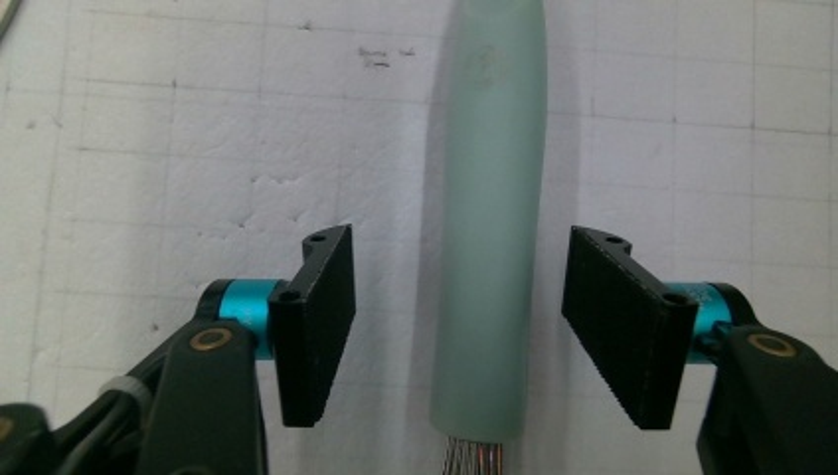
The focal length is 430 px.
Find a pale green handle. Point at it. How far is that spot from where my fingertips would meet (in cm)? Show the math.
Where the fingertips would meet: pixel (455, 266), depth: about 11.4 cm
Pale green handle: pixel (499, 84), depth: about 10.0 cm
Ahead = object depth - fingertip depth = 10.0 - 11.4 = -1.4 cm
Right of the fingertips: about 0.9 cm
Down from the fingertips: about -4.3 cm
Straight-line distance = sqrt(ahead^2 + right^2 + down^2) = sqrt((-1.4)^2 + 0.9^2 + (-4.3)^2) = 4.6 cm
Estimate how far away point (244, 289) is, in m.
0.077
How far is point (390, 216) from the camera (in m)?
0.121
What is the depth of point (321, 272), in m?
0.075
